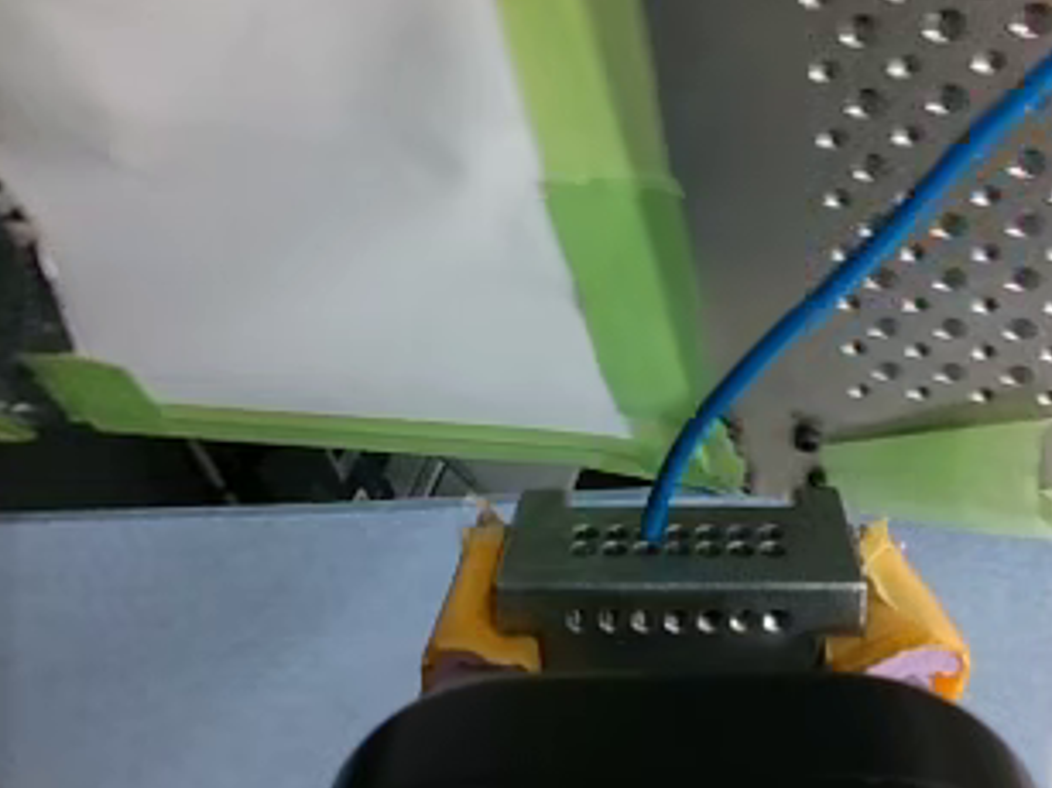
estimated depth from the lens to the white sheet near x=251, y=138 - 13.5 inches.
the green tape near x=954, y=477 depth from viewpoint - 14.2 inches.
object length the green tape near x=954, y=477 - 2.9 inches.
